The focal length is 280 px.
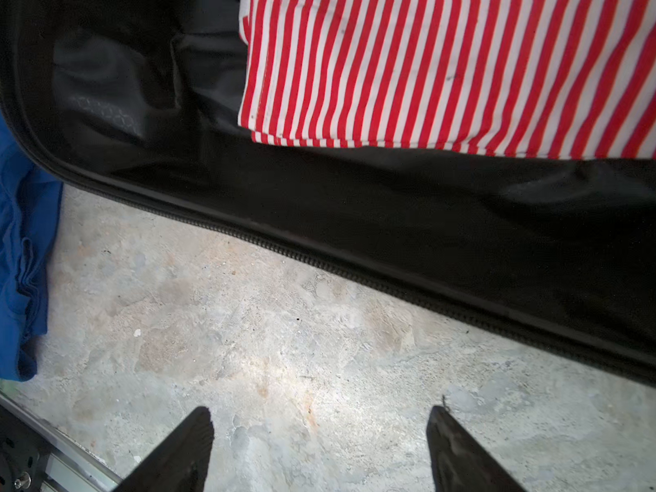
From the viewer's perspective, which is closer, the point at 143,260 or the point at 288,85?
the point at 288,85

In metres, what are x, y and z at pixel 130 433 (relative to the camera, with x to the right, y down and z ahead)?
(-0.193, 0.170, 0.246)

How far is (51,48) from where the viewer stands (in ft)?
0.492

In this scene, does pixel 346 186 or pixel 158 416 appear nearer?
pixel 346 186

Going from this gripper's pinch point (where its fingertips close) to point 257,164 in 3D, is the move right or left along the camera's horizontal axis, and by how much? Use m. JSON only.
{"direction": "left", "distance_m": 0.048}

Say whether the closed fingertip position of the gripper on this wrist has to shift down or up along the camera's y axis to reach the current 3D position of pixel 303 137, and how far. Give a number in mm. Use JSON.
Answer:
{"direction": "up", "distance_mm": 121}

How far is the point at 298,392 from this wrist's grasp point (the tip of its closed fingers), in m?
0.135

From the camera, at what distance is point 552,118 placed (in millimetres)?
146

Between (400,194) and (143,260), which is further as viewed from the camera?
(143,260)

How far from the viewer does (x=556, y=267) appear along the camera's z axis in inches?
6.18

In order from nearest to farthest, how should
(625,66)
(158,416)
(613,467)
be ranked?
(625,66)
(613,467)
(158,416)

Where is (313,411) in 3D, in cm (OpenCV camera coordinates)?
(-1.2, 12.3, 20.9)

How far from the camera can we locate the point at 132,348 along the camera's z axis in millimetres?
253

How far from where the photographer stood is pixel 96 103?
0.532 ft

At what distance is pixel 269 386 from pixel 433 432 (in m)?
0.166

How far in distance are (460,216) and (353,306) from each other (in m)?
0.094

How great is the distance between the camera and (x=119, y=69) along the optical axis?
0.547 feet

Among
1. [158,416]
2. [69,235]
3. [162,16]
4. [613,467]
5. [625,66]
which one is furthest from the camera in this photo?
[69,235]

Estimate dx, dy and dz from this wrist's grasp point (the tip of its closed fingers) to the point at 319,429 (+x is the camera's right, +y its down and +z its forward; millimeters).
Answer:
(0, 78, 116)

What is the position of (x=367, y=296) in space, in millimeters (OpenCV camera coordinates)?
(29, 37, 210)

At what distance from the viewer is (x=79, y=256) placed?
0.278m

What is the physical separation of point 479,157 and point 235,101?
0.548 feet

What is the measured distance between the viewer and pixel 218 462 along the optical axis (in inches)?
8.79

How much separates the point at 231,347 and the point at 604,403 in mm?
259

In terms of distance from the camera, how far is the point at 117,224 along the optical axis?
26.9cm

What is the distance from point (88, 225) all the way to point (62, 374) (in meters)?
0.152

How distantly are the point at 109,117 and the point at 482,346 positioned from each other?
27.4cm
